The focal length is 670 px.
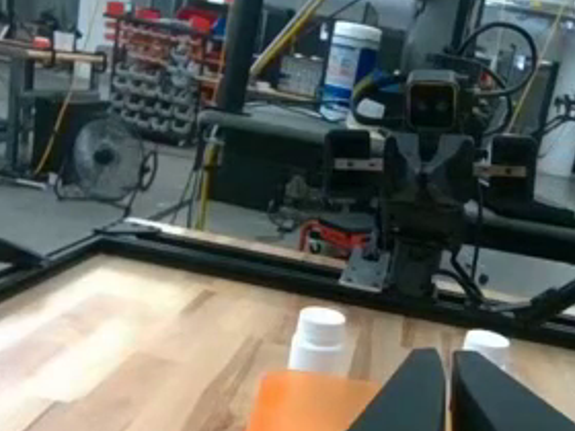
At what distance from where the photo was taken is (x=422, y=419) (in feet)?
0.25

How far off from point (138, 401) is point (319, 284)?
1.073ft

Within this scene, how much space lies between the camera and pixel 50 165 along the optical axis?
4.16 m

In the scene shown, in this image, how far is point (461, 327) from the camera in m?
0.80

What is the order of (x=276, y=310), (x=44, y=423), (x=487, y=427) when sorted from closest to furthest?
1. (x=487, y=427)
2. (x=44, y=423)
3. (x=276, y=310)

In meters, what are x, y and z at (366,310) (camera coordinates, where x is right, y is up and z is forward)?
(0.096, -0.115, 0.790)

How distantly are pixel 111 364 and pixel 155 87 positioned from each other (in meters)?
4.13

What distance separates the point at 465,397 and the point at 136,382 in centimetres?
50.7

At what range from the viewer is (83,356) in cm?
58.9

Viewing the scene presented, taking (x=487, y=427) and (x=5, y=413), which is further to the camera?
(x=5, y=413)

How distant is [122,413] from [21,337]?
0.478 feet

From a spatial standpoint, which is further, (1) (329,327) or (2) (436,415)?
(1) (329,327)

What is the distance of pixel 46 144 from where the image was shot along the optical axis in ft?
13.53

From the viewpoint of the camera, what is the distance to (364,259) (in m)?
0.89

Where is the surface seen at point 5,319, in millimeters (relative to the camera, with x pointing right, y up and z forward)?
(-251, -95, 637)

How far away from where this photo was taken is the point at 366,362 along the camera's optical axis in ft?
2.15

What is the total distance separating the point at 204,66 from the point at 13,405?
13.830 feet

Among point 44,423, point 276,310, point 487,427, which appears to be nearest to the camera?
point 487,427

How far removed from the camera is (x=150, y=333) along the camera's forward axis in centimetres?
64.8

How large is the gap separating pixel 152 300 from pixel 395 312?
28.4 cm

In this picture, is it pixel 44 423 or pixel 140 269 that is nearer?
pixel 44 423

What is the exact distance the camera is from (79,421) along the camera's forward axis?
498 millimetres

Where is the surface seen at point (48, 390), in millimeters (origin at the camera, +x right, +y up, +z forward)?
(-181, -136, 533)
